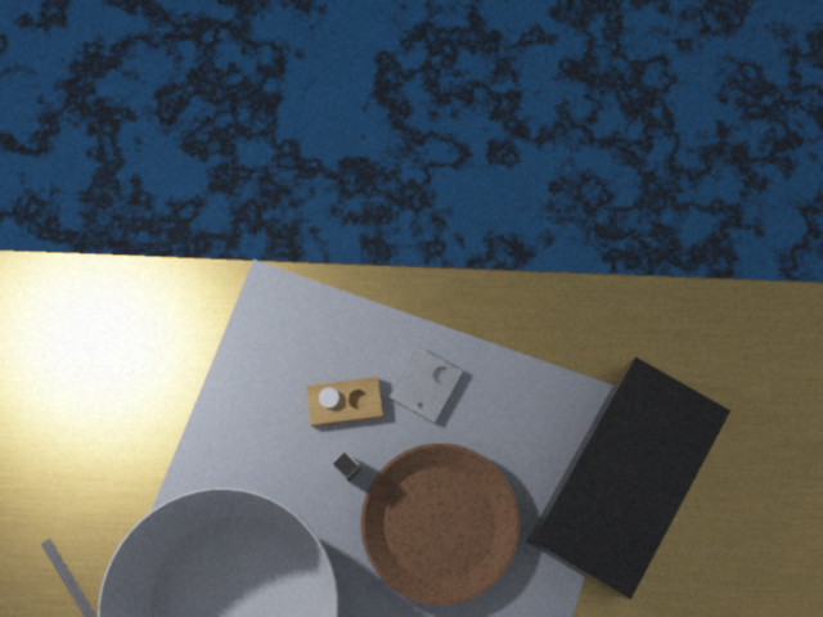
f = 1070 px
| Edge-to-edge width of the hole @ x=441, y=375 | 0.018 meters |
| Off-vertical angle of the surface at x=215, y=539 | 90 deg |
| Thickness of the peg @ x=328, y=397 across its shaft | 0.020 meters |
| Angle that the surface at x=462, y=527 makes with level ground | 0 deg |
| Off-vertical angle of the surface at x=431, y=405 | 90 deg |
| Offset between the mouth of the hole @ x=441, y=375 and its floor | 0.007 meters |
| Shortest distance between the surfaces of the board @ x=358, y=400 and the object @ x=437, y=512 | 0.043 meters |
